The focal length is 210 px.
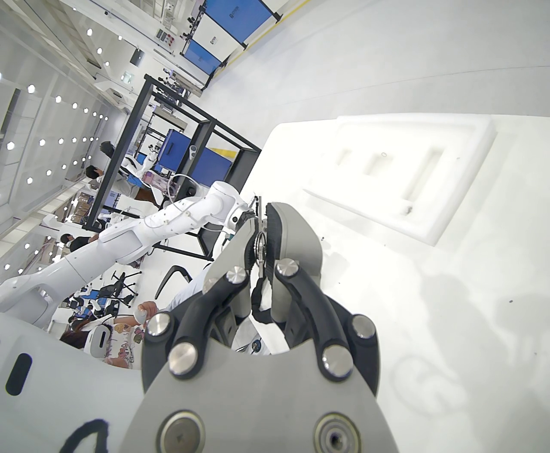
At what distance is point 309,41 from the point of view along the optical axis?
7.095 ft

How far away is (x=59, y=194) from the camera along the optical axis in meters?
4.855

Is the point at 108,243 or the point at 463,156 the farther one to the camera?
the point at 108,243

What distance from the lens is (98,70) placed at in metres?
4.794

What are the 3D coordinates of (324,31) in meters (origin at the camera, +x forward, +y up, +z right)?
(2.014, 1.925, 0.582)

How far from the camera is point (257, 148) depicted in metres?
1.163

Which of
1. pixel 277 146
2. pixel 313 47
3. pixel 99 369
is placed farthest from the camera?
pixel 313 47

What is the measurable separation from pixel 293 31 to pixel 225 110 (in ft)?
5.089

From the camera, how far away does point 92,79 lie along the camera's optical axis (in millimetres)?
4583

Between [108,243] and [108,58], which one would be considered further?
[108,58]

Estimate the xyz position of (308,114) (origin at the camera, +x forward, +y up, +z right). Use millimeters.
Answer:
(1715, 869, 341)

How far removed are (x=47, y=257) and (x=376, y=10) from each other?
720.0 centimetres

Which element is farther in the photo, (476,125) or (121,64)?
(121,64)

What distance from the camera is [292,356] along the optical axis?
0.061 metres

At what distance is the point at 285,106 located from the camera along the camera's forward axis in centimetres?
205.1

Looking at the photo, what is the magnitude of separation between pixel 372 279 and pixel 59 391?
0.536 m

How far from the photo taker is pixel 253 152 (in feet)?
4.116

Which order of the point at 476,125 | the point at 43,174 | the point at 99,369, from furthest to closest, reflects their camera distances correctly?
the point at 43,174
the point at 99,369
the point at 476,125

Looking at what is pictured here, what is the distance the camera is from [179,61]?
4.470 meters

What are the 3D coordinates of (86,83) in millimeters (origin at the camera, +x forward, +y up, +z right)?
(4626, 3231, -4381)

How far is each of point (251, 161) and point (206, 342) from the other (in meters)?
1.241

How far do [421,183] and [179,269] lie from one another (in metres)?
1.149

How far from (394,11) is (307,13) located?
1.657 m
